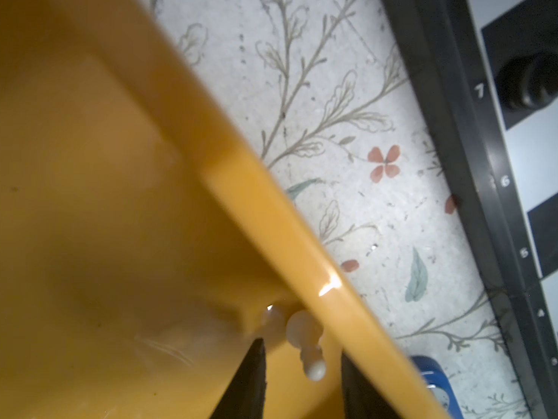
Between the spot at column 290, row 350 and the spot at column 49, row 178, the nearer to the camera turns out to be the spot at column 49, row 178.
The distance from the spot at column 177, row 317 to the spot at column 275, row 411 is 3 in.
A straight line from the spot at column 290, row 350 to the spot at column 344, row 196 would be 3 in long.
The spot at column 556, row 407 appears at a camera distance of 5 in.
